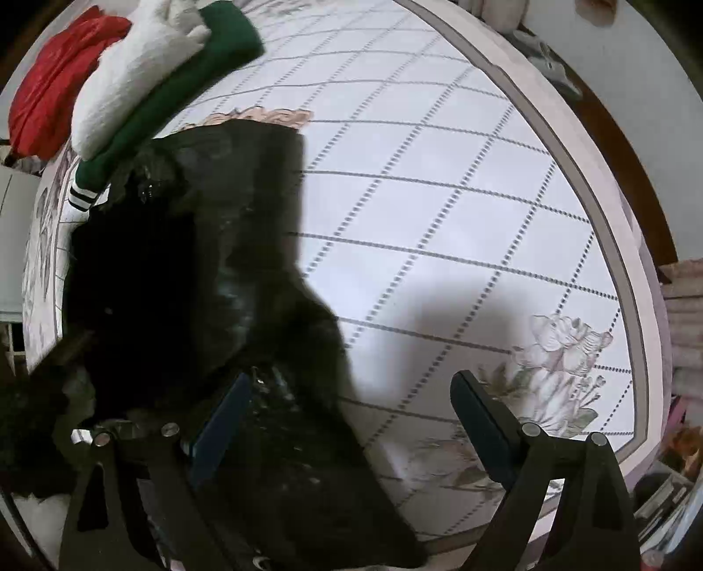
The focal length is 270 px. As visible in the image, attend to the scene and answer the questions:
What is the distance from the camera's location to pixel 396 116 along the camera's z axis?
7.86 inches

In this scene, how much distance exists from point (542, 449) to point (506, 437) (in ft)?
0.042

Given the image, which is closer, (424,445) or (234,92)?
(424,445)

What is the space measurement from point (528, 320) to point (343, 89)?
0.856 ft

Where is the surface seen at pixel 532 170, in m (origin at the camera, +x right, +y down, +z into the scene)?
(0.154, -0.109, 0.172)

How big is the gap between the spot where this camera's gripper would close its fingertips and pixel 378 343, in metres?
0.055

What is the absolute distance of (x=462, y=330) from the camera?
0.546 ft

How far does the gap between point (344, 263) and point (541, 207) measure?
16.2 centimetres

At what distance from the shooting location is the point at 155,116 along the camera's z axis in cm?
22.8

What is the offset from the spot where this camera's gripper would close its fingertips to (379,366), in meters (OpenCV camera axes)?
(0.019, 0.008, 0.049)

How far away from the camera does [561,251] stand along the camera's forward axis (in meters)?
0.155

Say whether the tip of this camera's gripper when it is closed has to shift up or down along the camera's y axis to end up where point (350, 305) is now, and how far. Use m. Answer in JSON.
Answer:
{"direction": "up", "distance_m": 0.033}

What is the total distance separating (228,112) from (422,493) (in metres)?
0.410

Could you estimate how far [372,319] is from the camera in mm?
183

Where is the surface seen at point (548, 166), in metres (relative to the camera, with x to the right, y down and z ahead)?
(0.173, -0.116, 0.168)

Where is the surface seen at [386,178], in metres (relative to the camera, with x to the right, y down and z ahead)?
(0.028, -0.093, 0.194)

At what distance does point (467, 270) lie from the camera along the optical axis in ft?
0.561

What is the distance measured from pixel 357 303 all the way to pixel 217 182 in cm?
13.5

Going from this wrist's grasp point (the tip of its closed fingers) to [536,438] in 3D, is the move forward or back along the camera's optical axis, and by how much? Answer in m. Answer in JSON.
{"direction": "back", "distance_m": 0.070}

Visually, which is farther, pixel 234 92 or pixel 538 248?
pixel 234 92

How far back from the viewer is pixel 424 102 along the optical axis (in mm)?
195

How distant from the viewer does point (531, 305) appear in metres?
0.157

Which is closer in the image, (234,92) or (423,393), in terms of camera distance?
(423,393)

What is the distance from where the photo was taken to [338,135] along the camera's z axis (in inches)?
8.16

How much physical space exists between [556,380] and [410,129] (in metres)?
0.227
